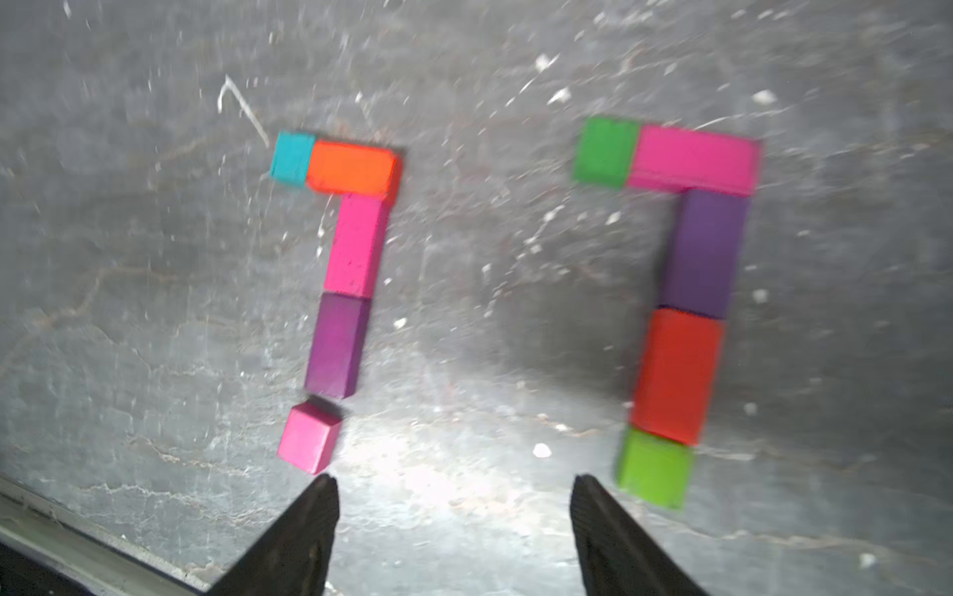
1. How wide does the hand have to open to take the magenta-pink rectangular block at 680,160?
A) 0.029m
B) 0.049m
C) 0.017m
A
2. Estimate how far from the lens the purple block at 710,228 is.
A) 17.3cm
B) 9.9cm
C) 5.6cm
A
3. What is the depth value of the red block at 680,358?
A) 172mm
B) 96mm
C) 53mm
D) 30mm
A
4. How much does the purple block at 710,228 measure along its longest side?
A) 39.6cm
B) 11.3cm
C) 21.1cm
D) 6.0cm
D
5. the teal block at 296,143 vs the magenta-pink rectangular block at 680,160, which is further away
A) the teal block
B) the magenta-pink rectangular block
A
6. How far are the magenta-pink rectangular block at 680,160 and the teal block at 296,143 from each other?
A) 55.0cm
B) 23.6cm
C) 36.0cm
B
